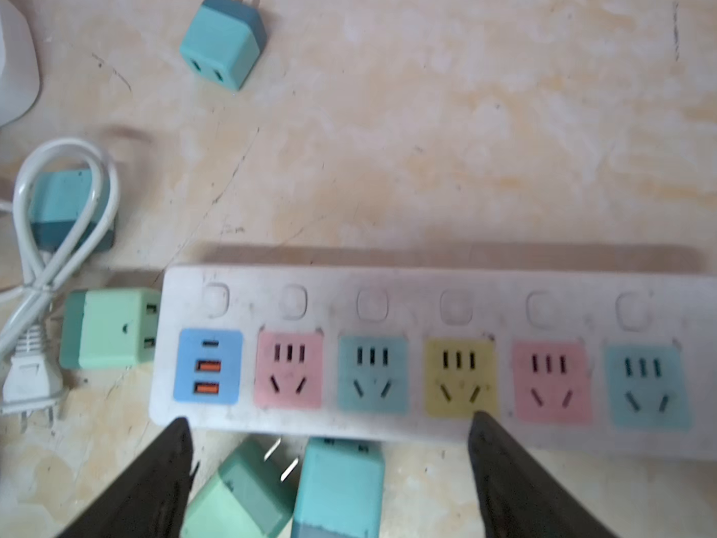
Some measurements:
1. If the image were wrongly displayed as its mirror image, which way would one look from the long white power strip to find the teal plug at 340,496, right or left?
Right
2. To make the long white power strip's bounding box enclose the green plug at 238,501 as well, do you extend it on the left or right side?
Left
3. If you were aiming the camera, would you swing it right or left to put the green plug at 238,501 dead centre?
Left
